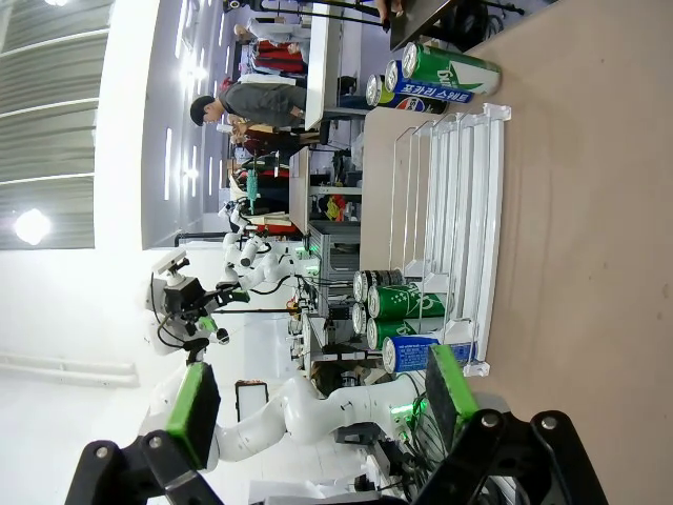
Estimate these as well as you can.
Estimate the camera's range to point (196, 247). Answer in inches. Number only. 168.1
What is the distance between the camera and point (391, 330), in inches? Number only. 23.0
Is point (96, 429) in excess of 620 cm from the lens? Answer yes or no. No.
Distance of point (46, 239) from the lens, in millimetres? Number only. 3579
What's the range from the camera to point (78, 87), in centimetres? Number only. 340.9
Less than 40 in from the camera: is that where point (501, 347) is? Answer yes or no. Yes.
